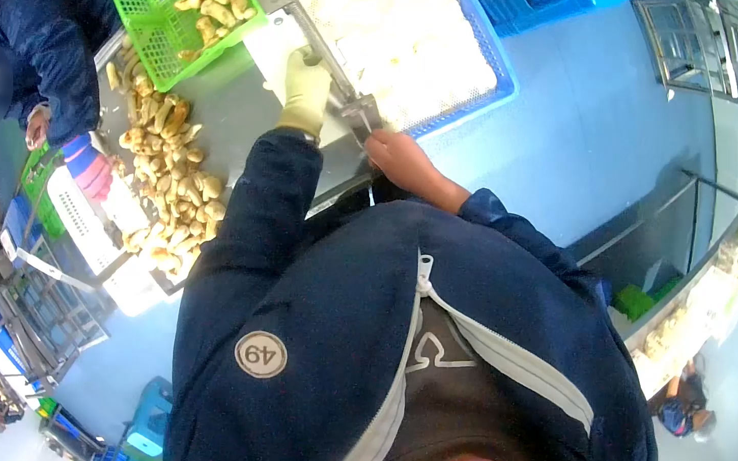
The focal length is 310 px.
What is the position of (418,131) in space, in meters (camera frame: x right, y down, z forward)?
(0.124, -0.250, 0.756)

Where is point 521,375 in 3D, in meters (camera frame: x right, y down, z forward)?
(0.074, 0.068, 0.126)

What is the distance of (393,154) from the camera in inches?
16.09

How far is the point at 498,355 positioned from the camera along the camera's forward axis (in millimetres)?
137

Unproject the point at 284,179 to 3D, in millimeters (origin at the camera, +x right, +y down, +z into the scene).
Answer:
(-95, -58, 342)

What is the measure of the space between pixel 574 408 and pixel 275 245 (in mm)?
301

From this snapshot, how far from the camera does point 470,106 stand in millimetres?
727

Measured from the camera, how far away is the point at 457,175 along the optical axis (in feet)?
4.556

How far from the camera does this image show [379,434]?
122 millimetres

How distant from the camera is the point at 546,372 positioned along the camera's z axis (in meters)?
0.124

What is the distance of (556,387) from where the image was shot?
120 mm

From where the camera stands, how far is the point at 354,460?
0.114 metres

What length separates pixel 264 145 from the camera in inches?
14.22
